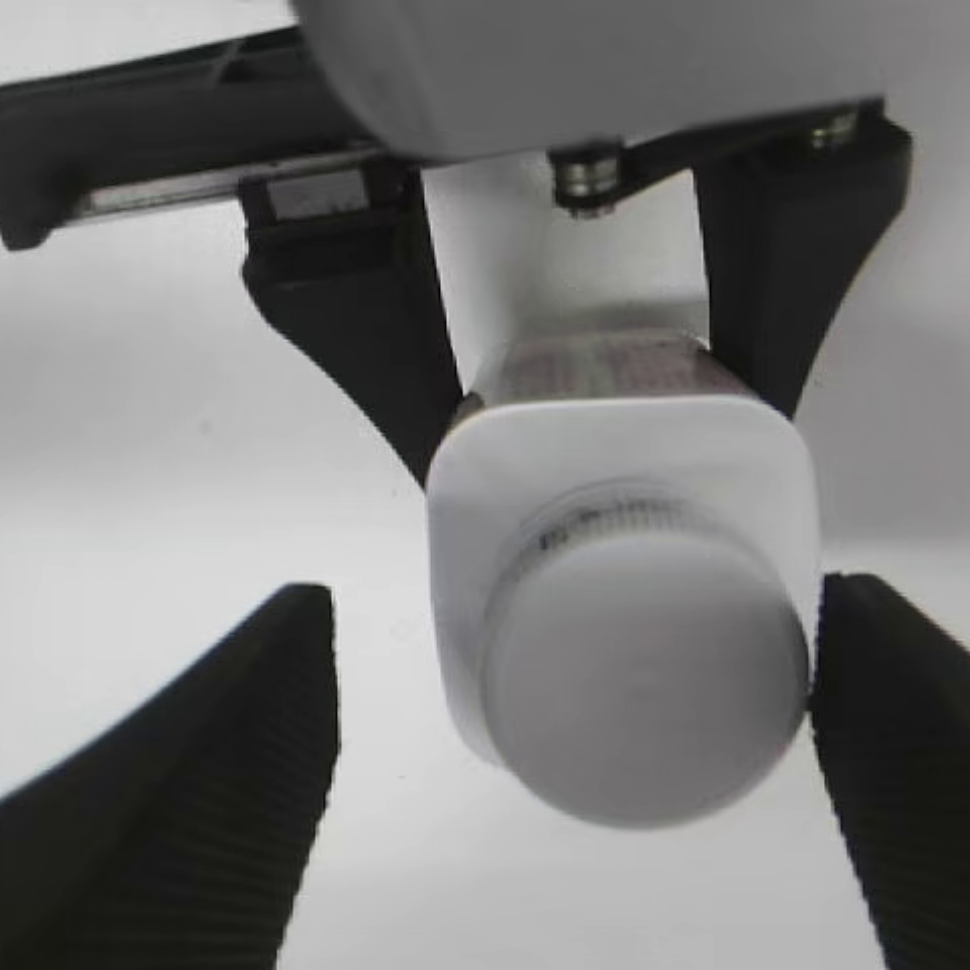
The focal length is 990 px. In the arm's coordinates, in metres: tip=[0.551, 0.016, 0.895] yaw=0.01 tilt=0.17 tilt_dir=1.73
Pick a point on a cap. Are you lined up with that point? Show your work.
Cap: pixel (643, 704)
Spot straight below the gripper: (579, 656)
Error right in the image ≈ 0.007 m
Error up in the image ≈ 0.000 m
Image right, in the arm's axes = (cos(yaw), sin(yaw)) = (cos(0.01), sin(0.01)) = (1.000, 0.010)
Image up, in the arm's axes = (-sin(yaw), cos(yaw)) = (-0.010, 1.000)
Move = error right × image right + error up × image up = 0.007 × (1.000, 0.010) + 0.000 × (-0.010, 1.000) = (0.007, 0.000) m
New position = tip + move = (0.551, 0.016) + (0.007, 0.000) = (0.558, 0.016) m
Distance to move = √(0.007² + 0.000²) = 0.007 m
Lined up (within 0.02 m)? 0.007 < 0.02, so yes
